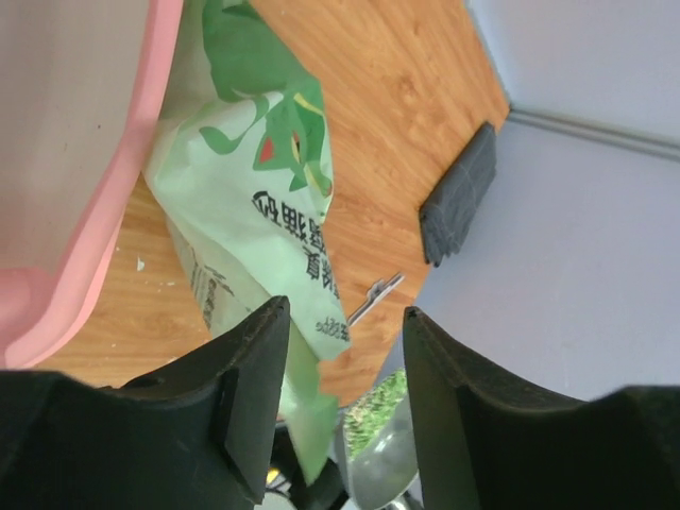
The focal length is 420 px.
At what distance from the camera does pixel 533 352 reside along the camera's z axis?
81.1cm

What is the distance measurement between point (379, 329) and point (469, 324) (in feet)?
0.660

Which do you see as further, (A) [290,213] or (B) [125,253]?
(B) [125,253]

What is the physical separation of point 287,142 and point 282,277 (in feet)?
0.337

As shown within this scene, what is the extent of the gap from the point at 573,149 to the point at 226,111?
0.812 meters

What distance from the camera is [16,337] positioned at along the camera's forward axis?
0.241 metres

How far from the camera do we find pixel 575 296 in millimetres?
793

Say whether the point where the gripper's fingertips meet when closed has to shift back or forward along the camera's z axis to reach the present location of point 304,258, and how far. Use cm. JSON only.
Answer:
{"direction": "forward", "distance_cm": 14.7}

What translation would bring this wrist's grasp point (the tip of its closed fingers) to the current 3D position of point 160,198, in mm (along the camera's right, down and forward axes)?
(-101, -52, 76)

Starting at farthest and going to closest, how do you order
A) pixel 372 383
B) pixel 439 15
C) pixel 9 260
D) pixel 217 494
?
pixel 372 383 → pixel 439 15 → pixel 9 260 → pixel 217 494

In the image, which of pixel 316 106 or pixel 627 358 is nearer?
pixel 316 106

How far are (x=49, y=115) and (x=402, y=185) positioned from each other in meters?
0.493

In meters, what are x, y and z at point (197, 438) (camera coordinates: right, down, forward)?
(-0.022, 0.027, 0.061)

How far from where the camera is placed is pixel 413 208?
2.422ft

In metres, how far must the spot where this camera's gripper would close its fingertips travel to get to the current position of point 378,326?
0.691

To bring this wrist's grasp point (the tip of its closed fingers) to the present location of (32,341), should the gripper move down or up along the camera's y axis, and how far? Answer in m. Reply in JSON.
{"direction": "down", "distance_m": 0.032}

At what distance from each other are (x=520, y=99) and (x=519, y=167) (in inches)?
5.50

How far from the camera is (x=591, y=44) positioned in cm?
59.4

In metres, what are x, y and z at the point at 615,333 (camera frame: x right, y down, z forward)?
(0.490, 0.135, 0.748)

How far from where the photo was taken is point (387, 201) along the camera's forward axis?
0.665 m

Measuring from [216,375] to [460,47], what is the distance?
2.266ft

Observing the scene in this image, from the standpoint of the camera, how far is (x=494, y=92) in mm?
789

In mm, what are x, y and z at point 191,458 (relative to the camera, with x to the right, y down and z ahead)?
(-23, 30, 62)

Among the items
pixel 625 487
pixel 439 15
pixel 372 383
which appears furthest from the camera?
pixel 372 383

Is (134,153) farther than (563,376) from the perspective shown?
No

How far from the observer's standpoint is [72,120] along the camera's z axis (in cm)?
28.8

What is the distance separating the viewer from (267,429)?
11.5 cm
